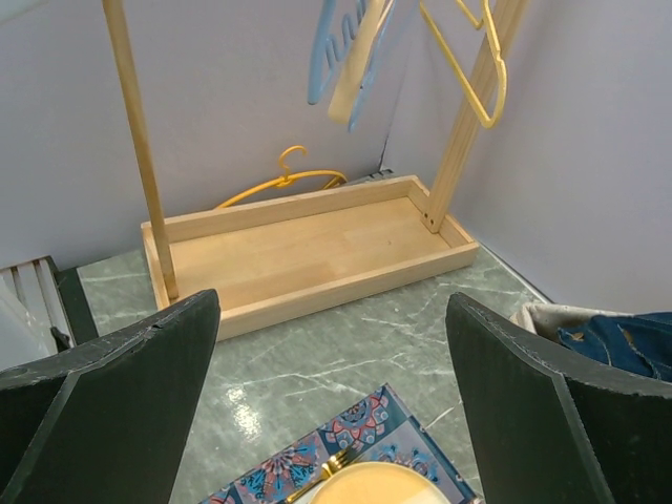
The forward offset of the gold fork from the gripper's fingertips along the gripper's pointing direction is 1.9 in.
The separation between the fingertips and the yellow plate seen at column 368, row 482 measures 17.7 in.
